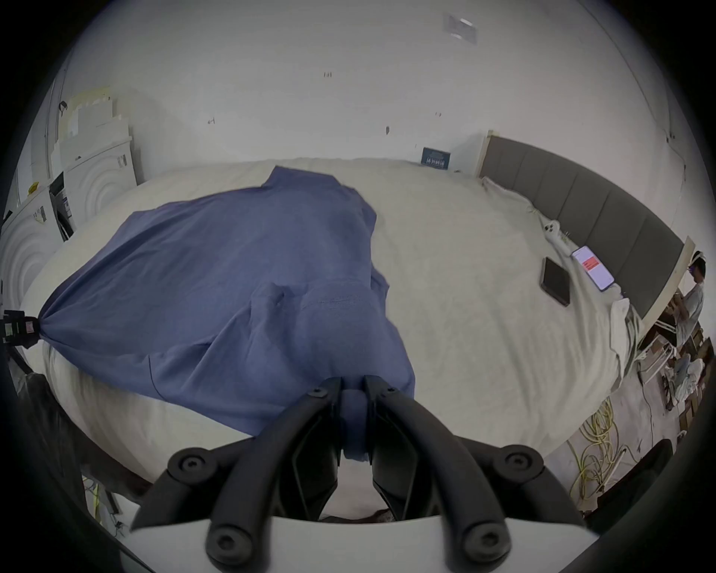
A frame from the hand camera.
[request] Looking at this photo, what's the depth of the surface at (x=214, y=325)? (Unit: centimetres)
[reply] Relative to the camera, the surface at (x=214, y=325) sits at a depth of 17.8 centimetres.
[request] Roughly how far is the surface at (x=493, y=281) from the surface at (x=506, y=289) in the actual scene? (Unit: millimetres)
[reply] The distance of the surface at (x=493, y=281) from the surface at (x=506, y=289) is about 26 millimetres.
